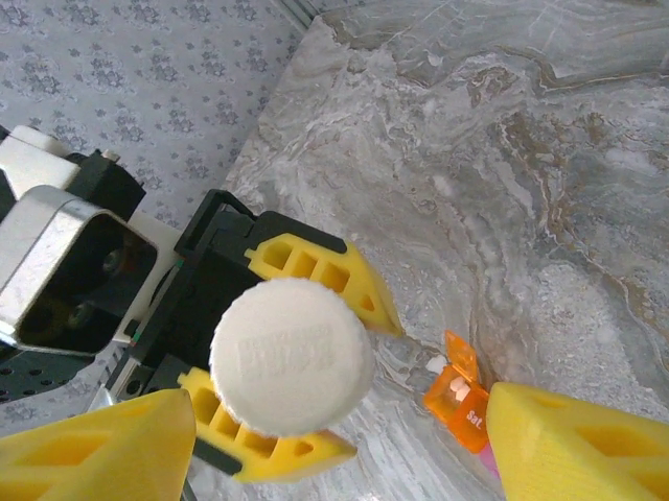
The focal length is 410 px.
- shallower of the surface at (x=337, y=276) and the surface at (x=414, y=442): The surface at (x=337, y=276)
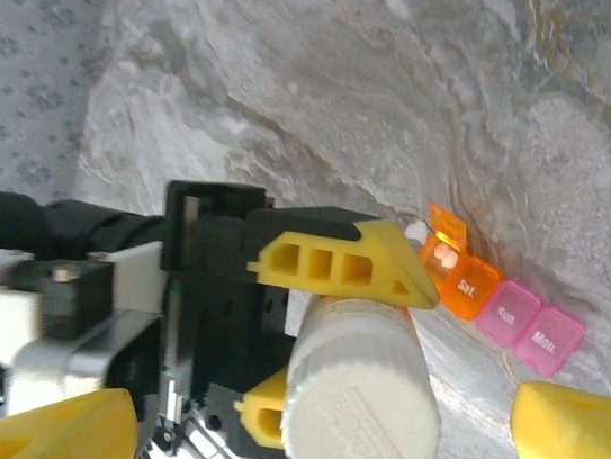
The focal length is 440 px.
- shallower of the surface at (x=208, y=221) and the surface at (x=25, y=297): The surface at (x=25, y=297)
